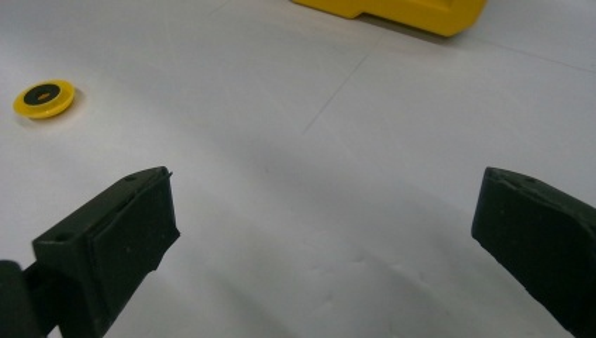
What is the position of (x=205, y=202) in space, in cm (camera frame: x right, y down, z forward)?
(-4.1, 1.5, 13.6)

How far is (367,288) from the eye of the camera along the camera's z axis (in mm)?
116

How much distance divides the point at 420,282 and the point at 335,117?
3.58 inches

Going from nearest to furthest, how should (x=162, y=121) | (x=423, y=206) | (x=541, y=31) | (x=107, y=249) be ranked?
(x=107, y=249) → (x=423, y=206) → (x=162, y=121) → (x=541, y=31)

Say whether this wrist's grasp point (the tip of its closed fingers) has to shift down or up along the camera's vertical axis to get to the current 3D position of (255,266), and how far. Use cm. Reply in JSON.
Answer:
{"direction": "down", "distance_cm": 3.2}

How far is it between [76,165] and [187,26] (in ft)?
0.412

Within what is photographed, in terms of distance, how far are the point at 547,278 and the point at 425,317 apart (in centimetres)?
5.2

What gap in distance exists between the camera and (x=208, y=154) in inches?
5.97

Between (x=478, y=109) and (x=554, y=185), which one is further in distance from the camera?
(x=478, y=109)

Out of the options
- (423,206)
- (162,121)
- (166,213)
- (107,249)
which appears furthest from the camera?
(162,121)

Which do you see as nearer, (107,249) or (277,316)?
(107,249)

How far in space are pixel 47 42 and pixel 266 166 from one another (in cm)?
18.3

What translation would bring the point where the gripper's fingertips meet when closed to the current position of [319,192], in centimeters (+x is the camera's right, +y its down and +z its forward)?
(0.1, 0.4, 2.8)

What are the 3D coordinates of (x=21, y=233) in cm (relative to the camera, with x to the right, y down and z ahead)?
(-11.3, 2.6, 12.5)

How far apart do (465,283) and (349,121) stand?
9.2 centimetres

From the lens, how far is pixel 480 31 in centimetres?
21.5

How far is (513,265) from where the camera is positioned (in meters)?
0.077

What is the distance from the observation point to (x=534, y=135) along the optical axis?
159mm

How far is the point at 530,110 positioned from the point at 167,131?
199mm

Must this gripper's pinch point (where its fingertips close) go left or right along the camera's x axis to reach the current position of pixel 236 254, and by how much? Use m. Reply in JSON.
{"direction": "left", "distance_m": 0.033}

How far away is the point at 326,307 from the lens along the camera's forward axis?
112 mm

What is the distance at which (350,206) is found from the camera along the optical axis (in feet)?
0.445

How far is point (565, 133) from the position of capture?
0.160m

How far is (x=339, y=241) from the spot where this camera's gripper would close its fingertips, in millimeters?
29

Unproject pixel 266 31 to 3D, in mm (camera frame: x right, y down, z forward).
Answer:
(-22, -96, 214)

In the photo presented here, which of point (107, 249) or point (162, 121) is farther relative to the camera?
point (162, 121)

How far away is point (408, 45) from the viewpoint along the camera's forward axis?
0.205 meters
